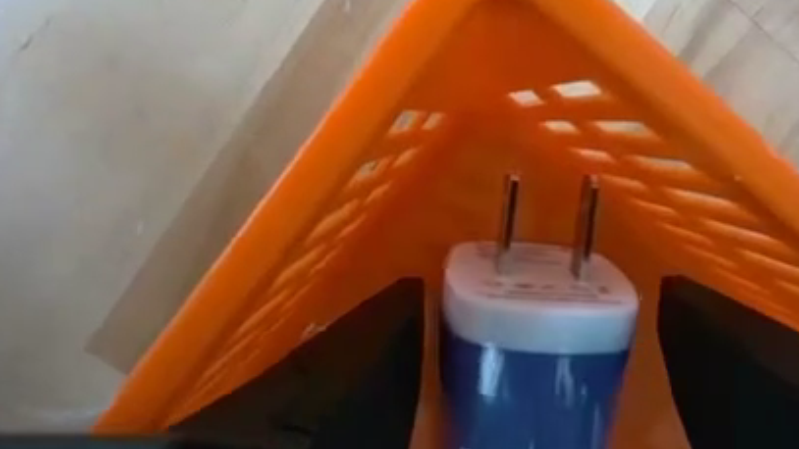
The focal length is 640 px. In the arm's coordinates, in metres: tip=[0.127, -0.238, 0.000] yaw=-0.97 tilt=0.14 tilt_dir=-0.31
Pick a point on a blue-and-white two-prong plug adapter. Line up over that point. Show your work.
Blue-and-white two-prong plug adapter: pixel (538, 363)
Spot straight below the gripper: (547, 299)
Offset right in the image ≈ -0.007 m
Offset up in the image ≈ 0.005 m, ignoring height (the point only appears below the landing spot because of the viewpoint)
Image right, in the arm's axes = (cos(yaw), sin(yaw)) = (cos(-0.97), sin(-0.97)) = (0.565, -0.825)
Image up, in the arm's axes = (-sin(yaw), cos(yaw)) = (0.825, 0.565)
Move = offset right * image right + offset up * image up = -0.007 * (0.565, -0.825) + 0.005 * (0.825, 0.565) = (0.000, 0.009) m
New position = tip + move = (0.127, -0.238) + (0.000, 0.009) = (0.127, -0.229) m
Length of the move = sqrt(0.000^2 + 0.009^2) = 0.009 m
Lined up already (within 0.02 m)? 0.009 < 0.02, so yes
